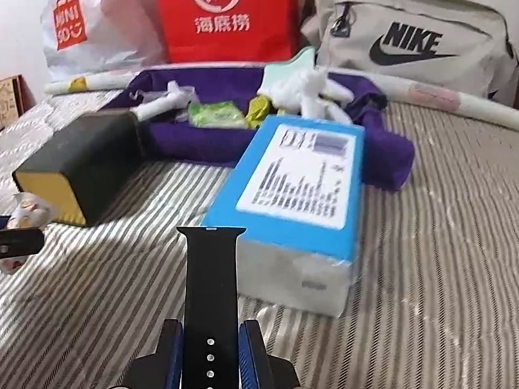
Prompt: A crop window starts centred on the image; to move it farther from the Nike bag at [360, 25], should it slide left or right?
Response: Left

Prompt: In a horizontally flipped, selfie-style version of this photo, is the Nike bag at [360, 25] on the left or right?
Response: Left

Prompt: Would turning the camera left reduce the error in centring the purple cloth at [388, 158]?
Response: No

